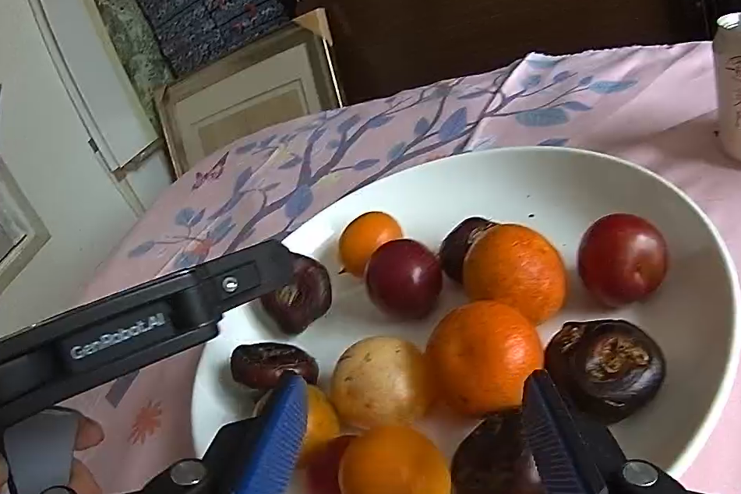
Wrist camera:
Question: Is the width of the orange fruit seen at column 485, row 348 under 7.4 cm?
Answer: yes

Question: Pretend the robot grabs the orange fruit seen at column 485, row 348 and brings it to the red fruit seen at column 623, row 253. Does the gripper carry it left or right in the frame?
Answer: right

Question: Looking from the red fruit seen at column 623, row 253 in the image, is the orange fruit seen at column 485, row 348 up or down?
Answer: down

